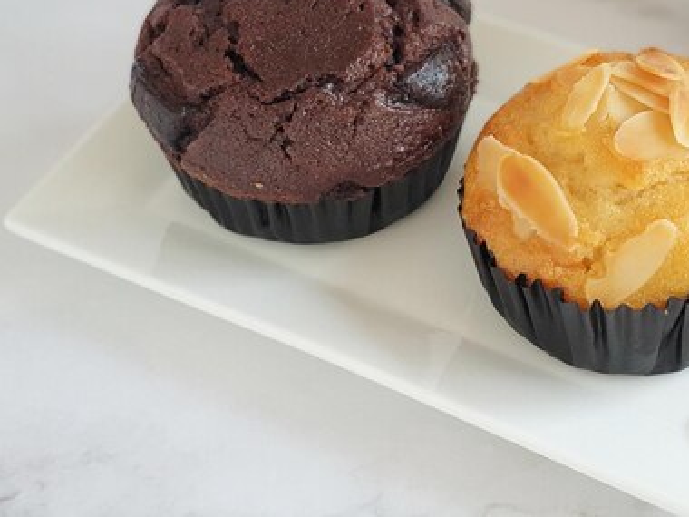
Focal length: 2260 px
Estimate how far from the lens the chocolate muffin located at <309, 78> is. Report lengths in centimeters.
45.1
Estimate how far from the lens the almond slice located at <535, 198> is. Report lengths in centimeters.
43.7
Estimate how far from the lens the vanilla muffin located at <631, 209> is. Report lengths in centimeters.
43.7
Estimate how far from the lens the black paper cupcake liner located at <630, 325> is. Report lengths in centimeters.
43.2
